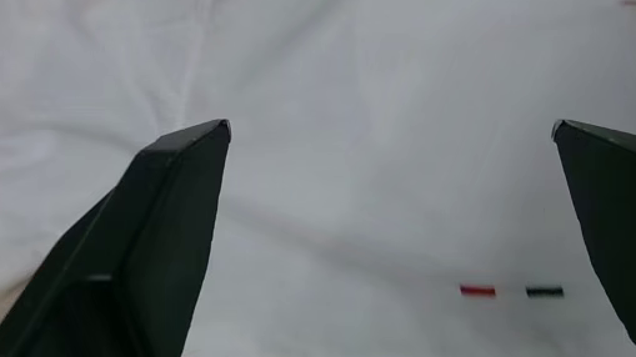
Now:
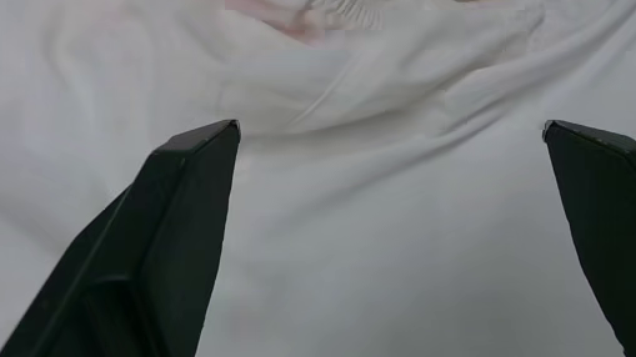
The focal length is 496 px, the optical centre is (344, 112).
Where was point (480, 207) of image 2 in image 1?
[361, 35]
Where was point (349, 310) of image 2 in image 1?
[285, 128]
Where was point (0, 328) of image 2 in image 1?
[79, 213]
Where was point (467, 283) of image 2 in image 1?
[359, 86]
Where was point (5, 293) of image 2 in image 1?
[74, 193]
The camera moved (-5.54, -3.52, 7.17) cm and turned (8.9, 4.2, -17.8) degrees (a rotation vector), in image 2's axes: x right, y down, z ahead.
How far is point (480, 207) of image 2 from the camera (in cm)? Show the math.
In image 1: (361, 35)
Lens distortion: small
With the camera's turn undone = (361, 35) rotated by (-8.9, -4.2, 17.8) degrees = (336, 115)
Disparity in x = 336 − 480 = -144 px
Pixels from centre = 336 − 344 = -8 px
Depth = (focal length × move right − pixels from centre × move ahead) ÷ disparity = (496 × (-5.54) − (-8) × 7.17) ÷ (-144) = (-2747.84 − (-57.36)) ÷ (-144) = -2690.48 ÷ (-144) = 18.7 cm
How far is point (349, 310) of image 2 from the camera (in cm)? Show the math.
In image 1: (285, 128)
Lens distortion: small
With the camera's turn undone = (285, 128) rotated by (-8.9, -4.2, 17.8) degrees = (233, 180)
Disparity in y = 180 − 310 = -130 px
Pixels from centre = 180 − 112 = 68 px
Depth = (focal length × move down − pixels from centre × move ahead) ÷ disparity = (496 × (-3.52) − 68 × 7.17) ÷ (-130) = (-1745.92 − 487.56) ÷ (-130) = -2233.48 ÷ (-130) = 17.2 cm
